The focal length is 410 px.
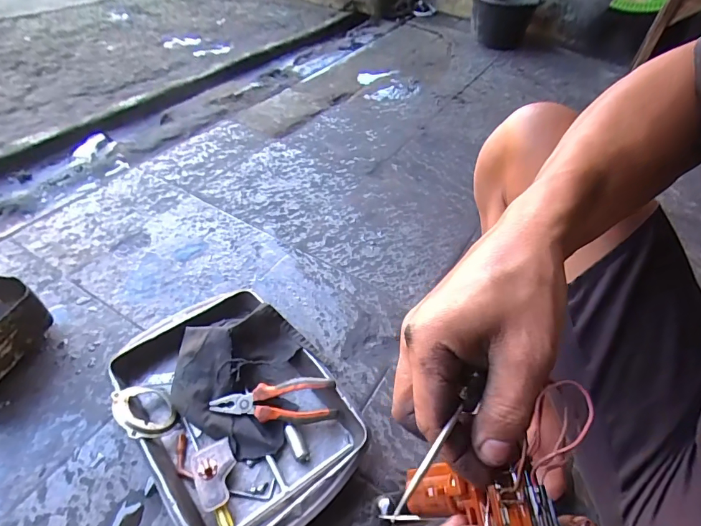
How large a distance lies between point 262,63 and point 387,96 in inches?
22.25

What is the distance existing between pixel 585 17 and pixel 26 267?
2001mm

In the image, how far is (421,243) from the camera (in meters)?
0.86

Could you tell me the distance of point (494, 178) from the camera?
0.43m

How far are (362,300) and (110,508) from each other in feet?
1.50

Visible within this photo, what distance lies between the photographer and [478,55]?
1.52 m

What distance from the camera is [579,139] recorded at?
262mm

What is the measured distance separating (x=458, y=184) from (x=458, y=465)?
877 millimetres

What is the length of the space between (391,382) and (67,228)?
28.37 inches

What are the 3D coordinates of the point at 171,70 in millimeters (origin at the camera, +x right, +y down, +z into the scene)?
(-613, -662, 1453)

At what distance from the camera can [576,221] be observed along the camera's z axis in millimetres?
228

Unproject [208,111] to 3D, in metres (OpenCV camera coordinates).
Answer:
(-0.417, -0.448, 1.243)

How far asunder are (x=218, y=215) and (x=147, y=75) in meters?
0.86

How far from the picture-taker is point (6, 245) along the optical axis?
32.46 inches

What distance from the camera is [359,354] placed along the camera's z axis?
0.68m

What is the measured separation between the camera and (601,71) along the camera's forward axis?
4.674 feet

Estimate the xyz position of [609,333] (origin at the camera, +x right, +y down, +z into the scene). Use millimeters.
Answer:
(239, 65, 367)

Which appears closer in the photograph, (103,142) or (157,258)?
(157,258)

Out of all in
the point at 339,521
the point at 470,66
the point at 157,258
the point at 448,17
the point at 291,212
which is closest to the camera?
the point at 339,521

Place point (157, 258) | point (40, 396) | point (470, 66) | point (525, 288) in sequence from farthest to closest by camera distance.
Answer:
point (470, 66) > point (157, 258) > point (40, 396) > point (525, 288)

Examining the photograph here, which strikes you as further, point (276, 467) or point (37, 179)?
point (37, 179)

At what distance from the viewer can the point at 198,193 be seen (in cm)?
94.5

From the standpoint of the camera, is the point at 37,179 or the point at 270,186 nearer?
the point at 270,186
